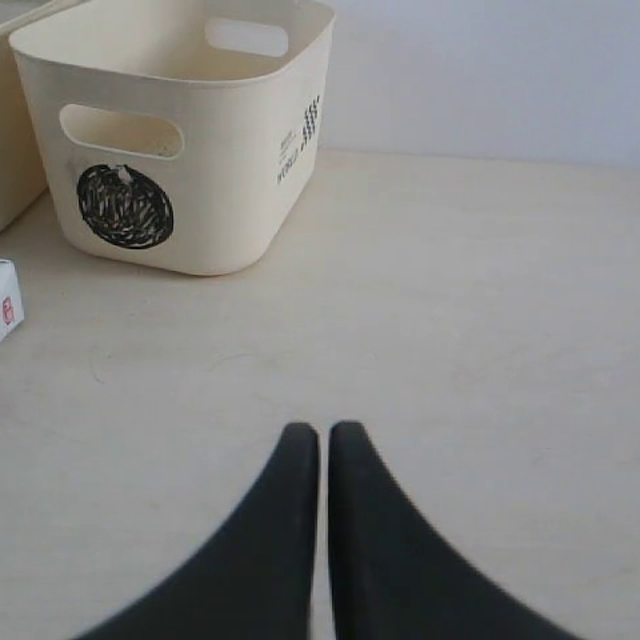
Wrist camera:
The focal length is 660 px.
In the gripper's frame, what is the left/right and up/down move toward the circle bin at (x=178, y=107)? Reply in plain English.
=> You point straight at the circle bin at (x=178, y=107) after moving 8.5cm to the left and 3.9cm up.
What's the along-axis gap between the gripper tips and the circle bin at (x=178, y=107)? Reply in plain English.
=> In the pointing direction, the distance still to close between the jaws and the circle bin at (x=178, y=107) is 29.1cm.
